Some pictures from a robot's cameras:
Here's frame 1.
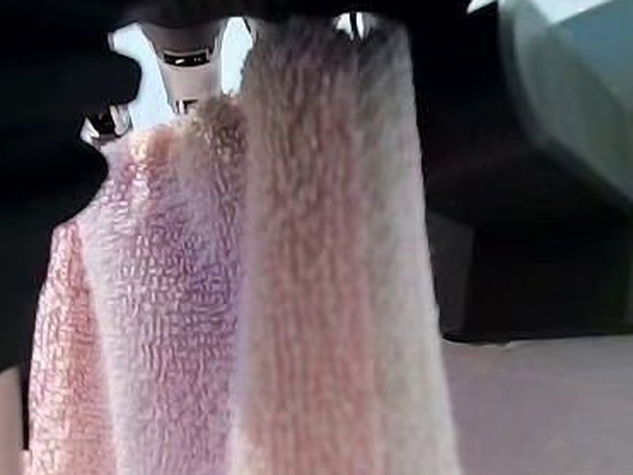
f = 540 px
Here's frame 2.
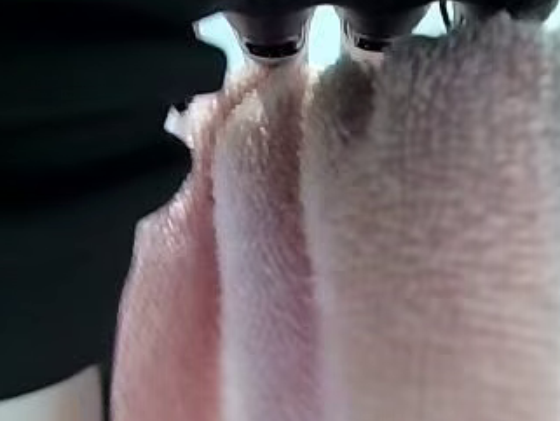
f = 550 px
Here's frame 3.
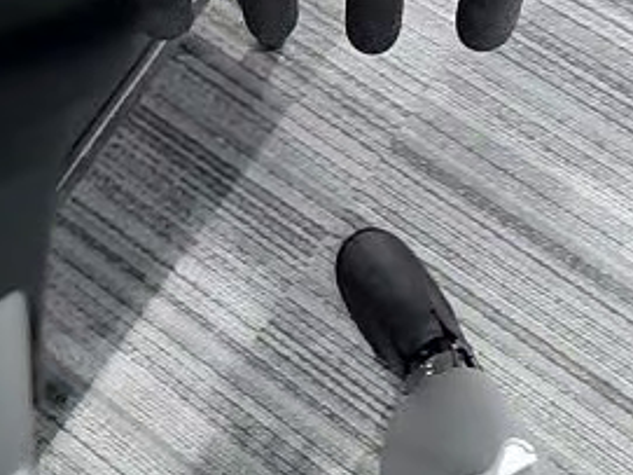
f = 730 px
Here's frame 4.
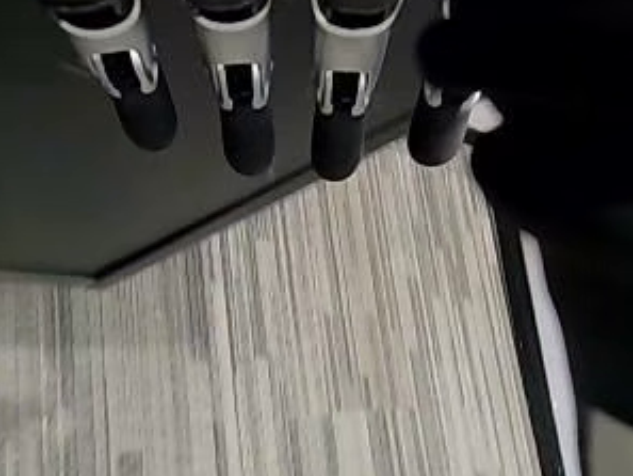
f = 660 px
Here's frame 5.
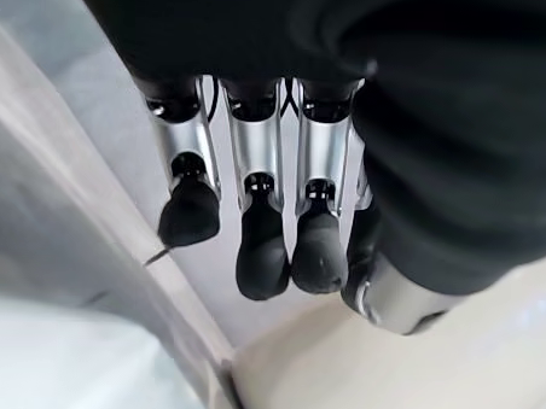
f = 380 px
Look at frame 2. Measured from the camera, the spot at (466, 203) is 9.7 cm away.
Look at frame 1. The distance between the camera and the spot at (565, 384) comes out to 18.8 cm.
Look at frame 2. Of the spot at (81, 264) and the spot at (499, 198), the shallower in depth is the spot at (81, 264).
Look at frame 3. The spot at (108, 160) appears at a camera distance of 62.2 cm.
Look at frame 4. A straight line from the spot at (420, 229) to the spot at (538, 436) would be 48.3 cm long.
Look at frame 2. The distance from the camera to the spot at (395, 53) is 9.4 cm.
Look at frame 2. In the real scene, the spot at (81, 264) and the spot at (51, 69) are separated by 2.4 cm, point to point.
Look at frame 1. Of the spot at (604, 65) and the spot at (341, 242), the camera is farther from the spot at (604, 65).
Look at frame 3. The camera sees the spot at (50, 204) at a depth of 8.1 cm.
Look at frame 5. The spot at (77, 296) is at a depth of 8.4 cm.
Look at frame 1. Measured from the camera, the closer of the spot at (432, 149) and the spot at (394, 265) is the spot at (394, 265).
